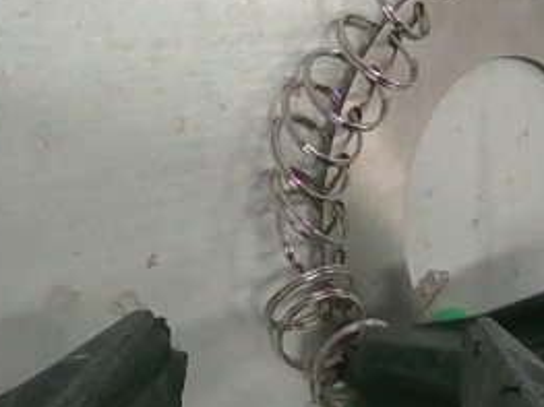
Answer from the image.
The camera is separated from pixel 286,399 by 218 mm.
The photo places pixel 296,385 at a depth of 219 mm.
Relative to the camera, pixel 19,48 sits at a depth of 173 mm.
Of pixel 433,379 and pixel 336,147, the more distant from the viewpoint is pixel 336,147.
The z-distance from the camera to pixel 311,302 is 217 mm.
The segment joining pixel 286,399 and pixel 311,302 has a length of 25 mm.
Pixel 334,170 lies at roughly 217 mm from the camera.
